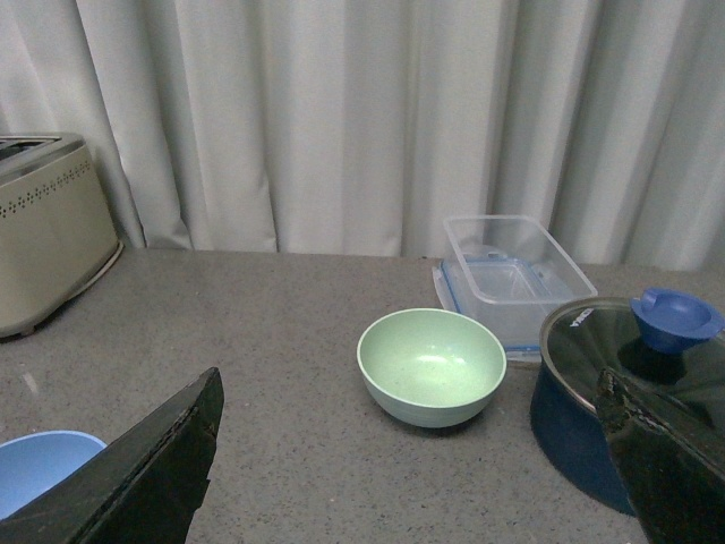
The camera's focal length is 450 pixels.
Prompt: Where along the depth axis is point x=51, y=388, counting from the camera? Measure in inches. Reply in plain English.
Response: 18.4 inches from the camera.

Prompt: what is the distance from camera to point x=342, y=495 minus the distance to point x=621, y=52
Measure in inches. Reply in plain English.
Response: Approximately -7.9 inches.

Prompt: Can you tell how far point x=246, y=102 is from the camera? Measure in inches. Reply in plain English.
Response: That's 23.2 inches.

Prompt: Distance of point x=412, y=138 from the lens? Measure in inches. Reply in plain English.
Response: 24.4 inches or so.

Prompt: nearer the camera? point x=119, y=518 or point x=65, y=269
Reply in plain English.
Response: Point x=119, y=518 is closer.

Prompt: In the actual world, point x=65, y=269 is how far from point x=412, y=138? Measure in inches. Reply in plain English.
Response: Estimated: 19.4 inches.

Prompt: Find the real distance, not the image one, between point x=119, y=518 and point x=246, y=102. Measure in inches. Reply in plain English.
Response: Around 23.5 inches.

